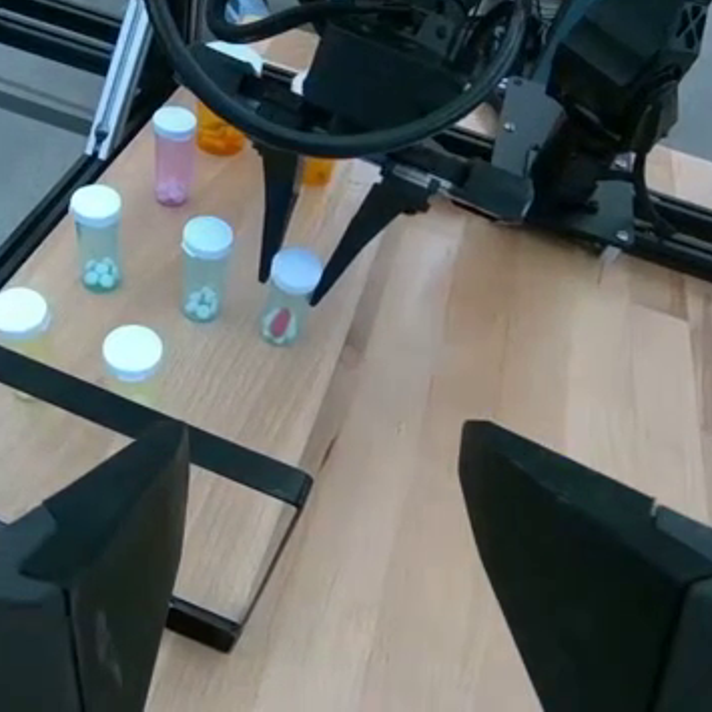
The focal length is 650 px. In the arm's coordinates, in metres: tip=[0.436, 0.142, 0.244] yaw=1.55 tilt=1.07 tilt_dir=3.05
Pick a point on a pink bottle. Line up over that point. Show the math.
Pink bottle: at (175, 119)
Where the gripper would land: below the image
Error right in the image ~ -0.049 m
Error up in the image ~ 0.309 m
Image right, in the arm's axes = (cos(yaw), sin(yaw)) = (cos(1.55), sin(1.55)) = (0.021, 1.000)
Image up, in the arm's axes = (-sin(yaw), cos(yaw)) = (-1.000, 0.021)
Move = error right * image right + error up * image up = -0.049 * (0.021, 1.000) + 0.309 * (-1.000, 0.021) = (-0.310, -0.043) m
New position = tip + move = (0.436, 0.142) + (-0.310, -0.043) = (0.126, 0.099) m
Length of the move = sqrt((-0.310)**2 + (-0.043)**2) = 0.313 m
Lined up before moving (within 0.02 m)? 0.313 >= 0.02, so no
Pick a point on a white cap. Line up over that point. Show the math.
White cap: at (131, 347)
Where the gripper would land: below the image
Error right in the image ~ -0.053 m
Error up in the image ~ 0.133 m
Image right, in the arm's axes = (cos(yaw), sin(yaw)) = (cos(1.55), sin(1.55)) = (0.021, 1.000)
Image up, in the arm's axes = (-sin(yaw), cos(yaw)) = (-1.000, 0.021)
Move = error right * image right + error up * image up = -0.053 * (0.021, 1.000) + 0.133 * (-1.000, 0.021) = (-0.134, -0.050) m
New position = tip + move = (0.436, 0.142) + (-0.134, -0.050) = (0.302, 0.092) m
Length of the move = sqrt((-0.134)**2 + (-0.050)**2) = 0.143 m
Lined up before moving (within 0.02 m)? 0.143 >= 0.02, so no
